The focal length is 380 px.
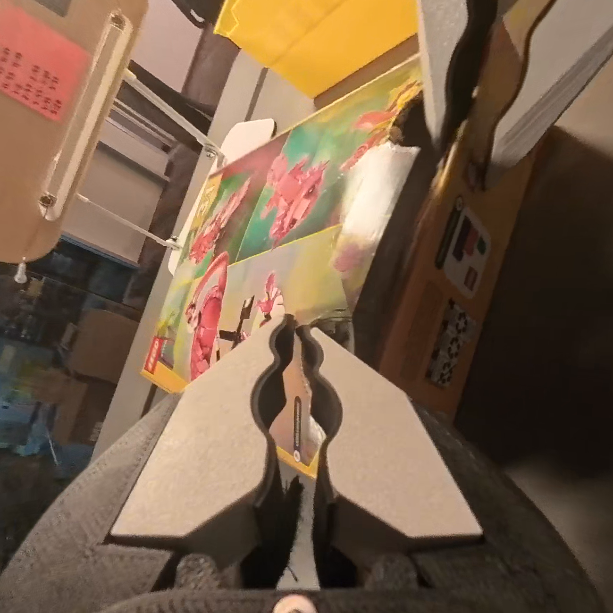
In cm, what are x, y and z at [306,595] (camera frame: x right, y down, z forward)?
(0.0, 4.0, 4.7)

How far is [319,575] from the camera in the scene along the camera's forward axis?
0.178 m

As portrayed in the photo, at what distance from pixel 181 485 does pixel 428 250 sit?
11.4 cm

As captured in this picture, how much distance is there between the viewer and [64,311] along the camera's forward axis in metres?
4.135

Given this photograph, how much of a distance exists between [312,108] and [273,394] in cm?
37.1

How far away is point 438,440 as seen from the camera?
80 mm

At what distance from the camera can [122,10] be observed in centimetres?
43.4

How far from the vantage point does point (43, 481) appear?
3364 millimetres

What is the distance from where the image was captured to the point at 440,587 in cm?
5.2

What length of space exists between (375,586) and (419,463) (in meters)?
0.027

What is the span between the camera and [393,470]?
0.237ft

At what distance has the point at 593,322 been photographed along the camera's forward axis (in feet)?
0.473

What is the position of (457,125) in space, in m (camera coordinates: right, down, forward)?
(0.056, -0.064, 0.153)

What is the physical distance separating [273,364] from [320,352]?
0.055 ft

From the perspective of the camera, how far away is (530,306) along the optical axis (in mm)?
164

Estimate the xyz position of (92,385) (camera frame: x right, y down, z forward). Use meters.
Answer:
(-1.556, 0.596, 2.677)
